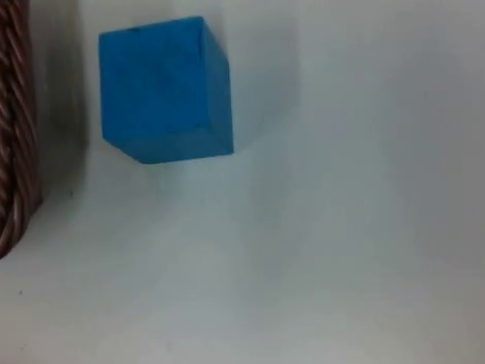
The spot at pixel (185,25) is 4.9 centimeters above the table.
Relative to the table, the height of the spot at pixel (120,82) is 5.0 centimeters.
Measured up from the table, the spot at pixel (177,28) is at 4.9 centimeters.
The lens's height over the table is 29.9 centimeters.
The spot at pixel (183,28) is 4.9 centimeters above the table.
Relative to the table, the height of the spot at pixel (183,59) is 5.0 centimeters.
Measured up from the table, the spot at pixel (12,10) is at 6.6 centimeters.
